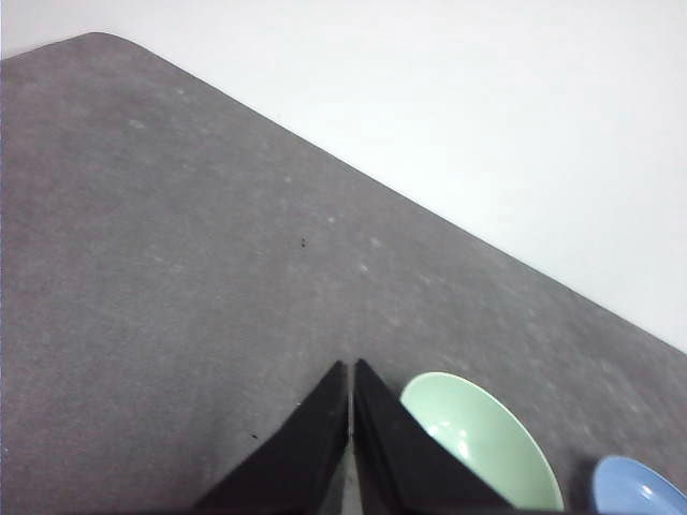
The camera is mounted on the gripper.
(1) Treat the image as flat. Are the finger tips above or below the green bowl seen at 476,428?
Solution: Above.
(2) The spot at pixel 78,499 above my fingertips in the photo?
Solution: Nope.
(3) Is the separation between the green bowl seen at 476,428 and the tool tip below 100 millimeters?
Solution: Nope.
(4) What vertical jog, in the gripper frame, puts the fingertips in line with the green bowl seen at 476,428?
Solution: 194 millimeters down.
